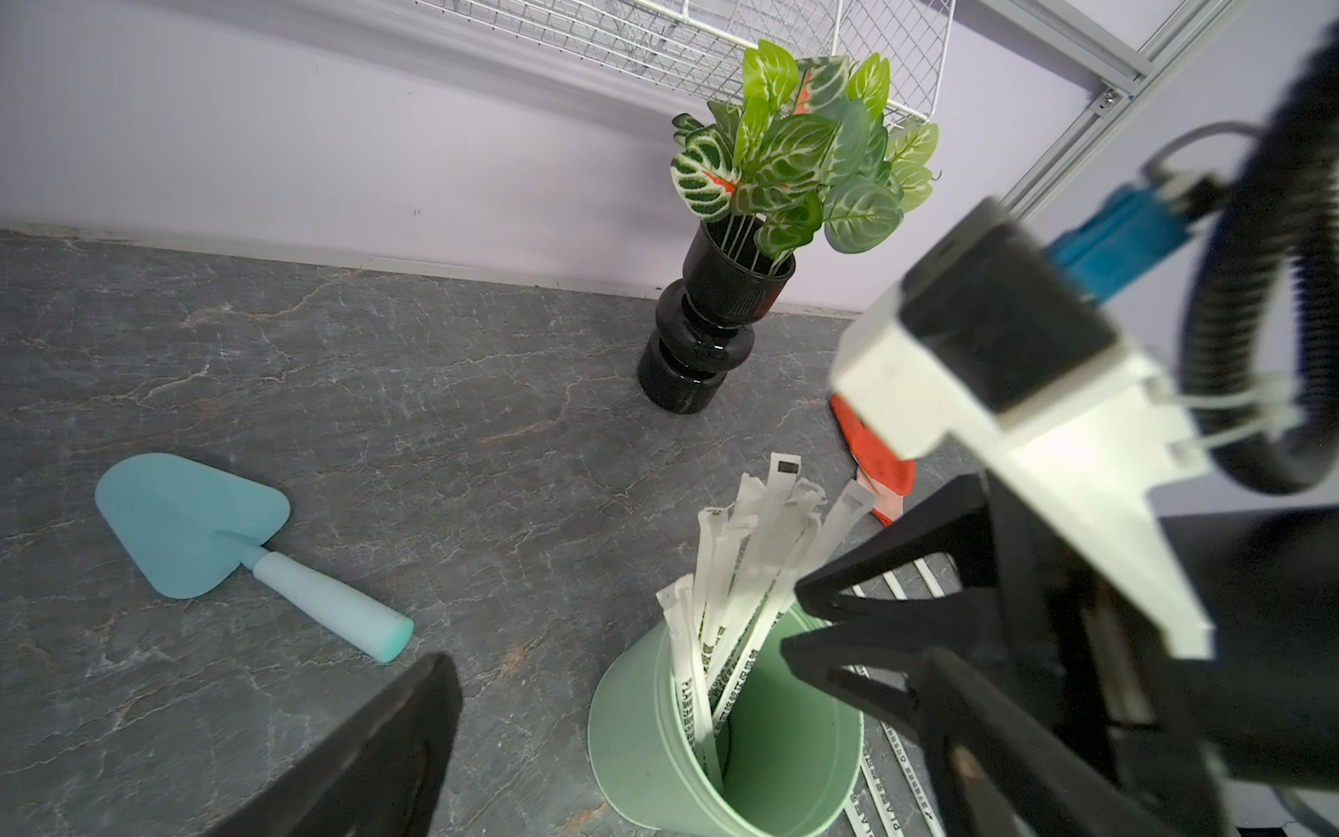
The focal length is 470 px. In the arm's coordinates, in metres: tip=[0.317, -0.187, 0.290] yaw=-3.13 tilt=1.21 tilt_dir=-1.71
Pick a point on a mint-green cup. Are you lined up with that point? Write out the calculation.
Mint-green cup: pixel (806, 786)
Where the gripper would land if it went straight down: (507, 792)
Offset right in the image ≈ 0.130 m
Offset up in the image ≈ -0.004 m
Image right, in the arm's axes = (cos(yaw), sin(yaw)) = (cos(-3.13), sin(-3.13)) = (-1.000, -0.012)
Image up, in the arm's axes = (-sin(yaw), cos(yaw)) = (0.012, -1.000)
Move = offset right × image right + offset up × image up = 0.130 × (-1.000, -0.012) + (-0.004) × (0.012, -1.000) = (-0.130, 0.002) m
Target = tip + move = (0.317, -0.187) + (-0.130, 0.002) = (0.187, -0.185) m
Length of the move = √((-0.130)² + 0.002²) = 0.130 m
Lined up (within 0.02 m)? 0.130 ≥ 0.02, so no
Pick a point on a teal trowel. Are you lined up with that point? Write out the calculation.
Teal trowel: pixel (192, 518)
Where the gripper would land if it went straight down: (507, 792)
Offset right in the image ≈ -0.224 m
Offset up in the image ≈ 0.125 m
Image right, in the arm's axes = (cos(yaw), sin(yaw)) = (cos(-3.13), sin(-3.13)) = (-1.000, -0.012)
Image up, in the arm's axes = (-sin(yaw), cos(yaw)) = (0.012, -1.000)
Move = offset right × image right + offset up × image up = -0.224 × (-1.000, -0.012) + 0.125 × (0.012, -1.000) = (0.226, -0.122) m
Target = tip + move = (0.317, -0.187) + (0.226, -0.122) = (0.543, -0.309) m
Length of the move = √(0.226² + (-0.122)²) = 0.257 m
Lined up (within 0.02 m)? 0.257 ≥ 0.02, so no
